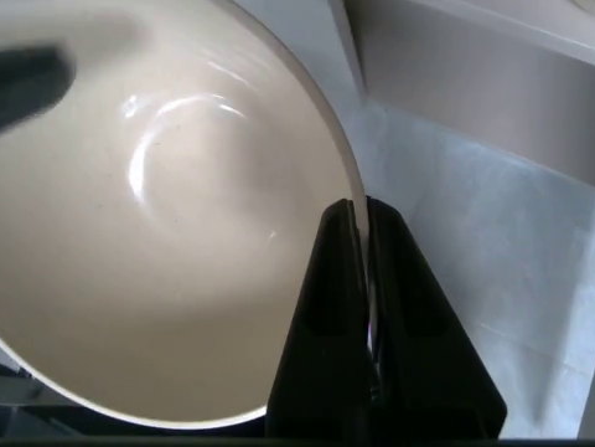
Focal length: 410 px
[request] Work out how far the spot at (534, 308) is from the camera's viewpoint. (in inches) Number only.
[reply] 23.7
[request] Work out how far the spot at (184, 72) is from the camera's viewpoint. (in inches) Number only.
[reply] 6.2
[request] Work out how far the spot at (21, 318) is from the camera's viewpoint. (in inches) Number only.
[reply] 6.6
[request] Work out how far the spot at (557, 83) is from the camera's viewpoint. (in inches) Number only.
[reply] 19.4
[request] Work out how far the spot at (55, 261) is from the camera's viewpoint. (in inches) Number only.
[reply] 7.1
